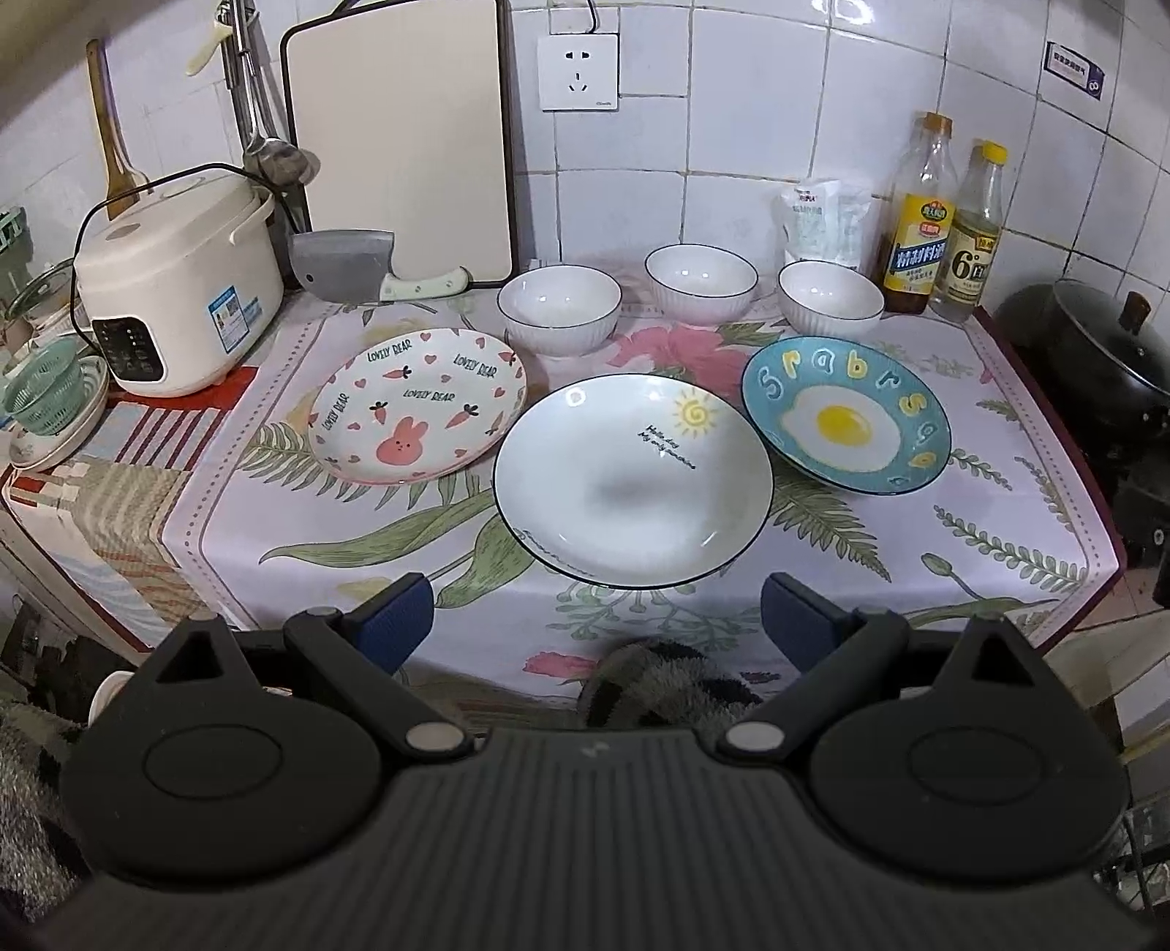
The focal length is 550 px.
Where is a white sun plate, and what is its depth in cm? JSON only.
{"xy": [633, 478], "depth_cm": 42.8}
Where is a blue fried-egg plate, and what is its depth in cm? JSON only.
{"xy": [845, 414], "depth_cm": 47.0}
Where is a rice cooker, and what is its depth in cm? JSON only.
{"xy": [180, 282], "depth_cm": 42.9}
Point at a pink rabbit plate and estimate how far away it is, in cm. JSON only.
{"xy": [419, 404], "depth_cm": 49.0}
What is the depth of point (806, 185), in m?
0.553
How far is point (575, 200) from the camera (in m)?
0.618
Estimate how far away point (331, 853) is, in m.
0.039
